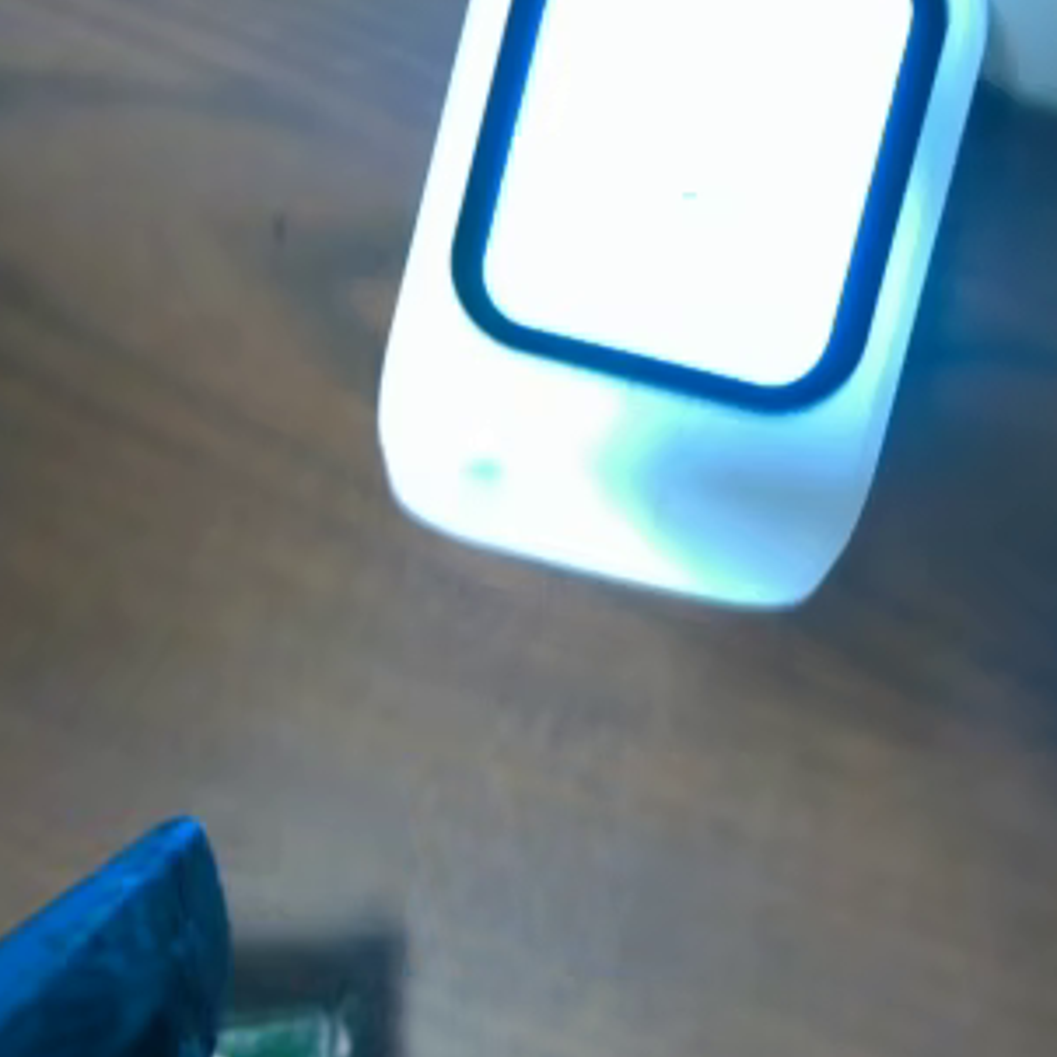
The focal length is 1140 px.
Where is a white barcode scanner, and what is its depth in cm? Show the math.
Pixel: (722, 29)
Opposite edges: (435, 155), (921, 277)
Size in pixels = sqrt((921 - 435)**2 + (277 - 155)**2) = 501 px
Actual size ~ 8.6 cm
Depth = focal length * actual size / size in pixels = 1140 * 8.6 / 501 = 19.6 cm
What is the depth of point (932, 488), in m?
0.261
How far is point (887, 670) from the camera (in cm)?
24.9
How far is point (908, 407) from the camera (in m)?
0.266
